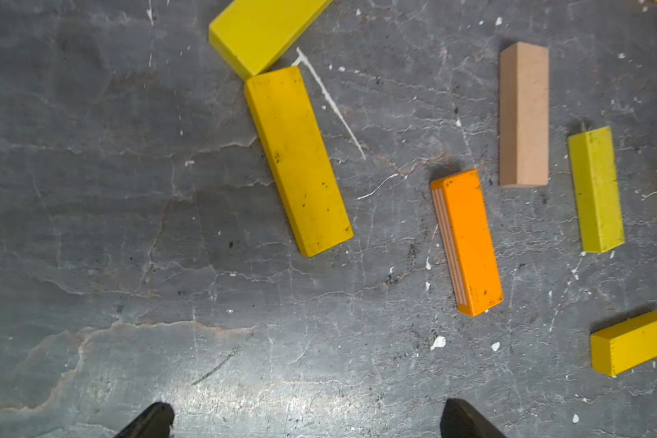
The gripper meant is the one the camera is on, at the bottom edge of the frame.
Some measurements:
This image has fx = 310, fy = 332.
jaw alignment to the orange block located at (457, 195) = right 94 mm, up 28 mm
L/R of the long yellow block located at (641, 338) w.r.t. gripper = right
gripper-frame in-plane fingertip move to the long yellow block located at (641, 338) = right 277 mm, down 90 mm
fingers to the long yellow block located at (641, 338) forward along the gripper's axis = 133 mm
